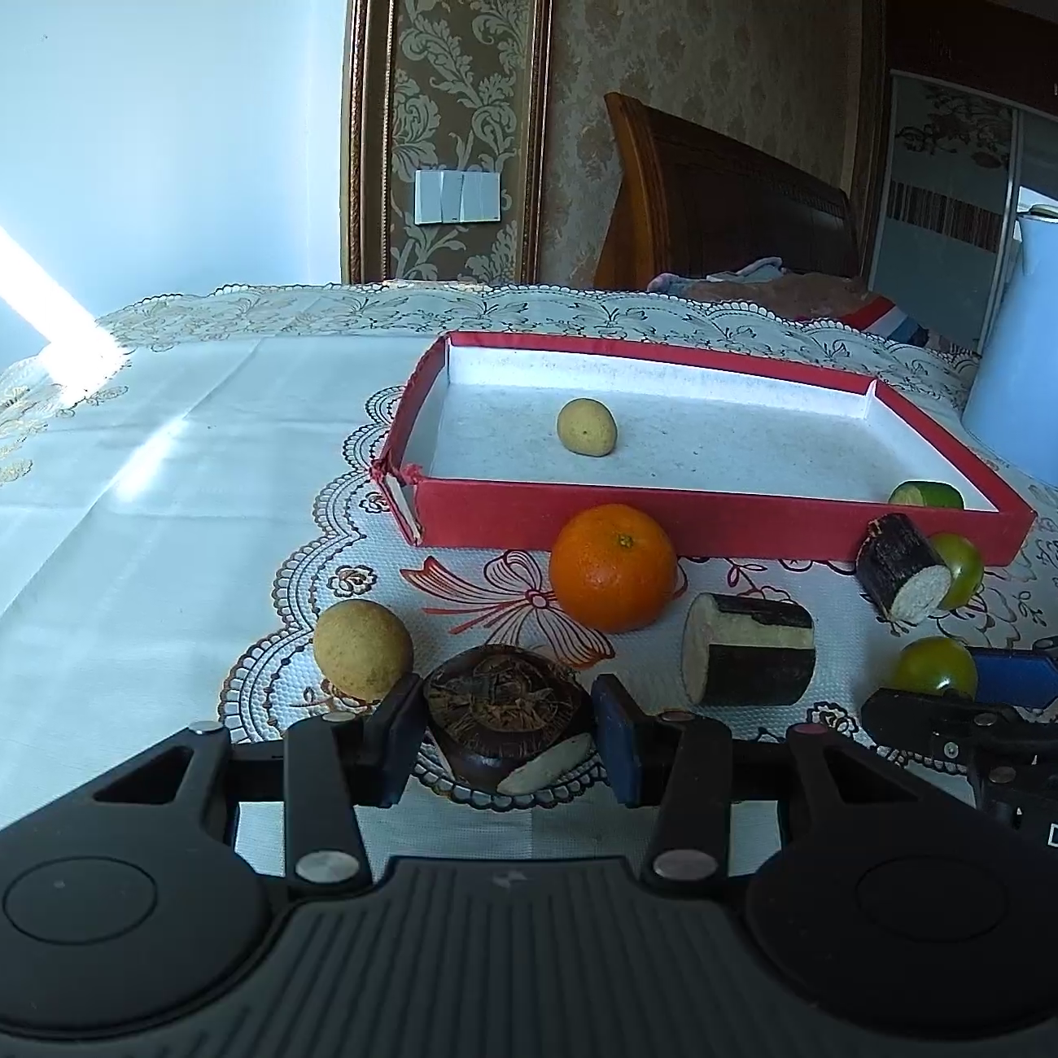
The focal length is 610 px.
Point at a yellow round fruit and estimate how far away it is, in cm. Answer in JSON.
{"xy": [362, 649], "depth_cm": 16.5}
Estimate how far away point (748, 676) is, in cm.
16.3
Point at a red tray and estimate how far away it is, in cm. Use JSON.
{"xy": [678, 518], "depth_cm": 22.3}
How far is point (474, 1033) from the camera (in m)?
0.038
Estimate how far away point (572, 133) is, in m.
1.036
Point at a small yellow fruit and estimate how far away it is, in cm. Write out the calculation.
Pixel: (586, 428)
Opposite edges: (556, 427), (616, 427)
Size in the image = 616 - 556 = 60 px
Actual size ≈ 3.0 cm
Depth = focal length × actual size / size in the image = 610 × 3.0 / 60 = 30.5 cm
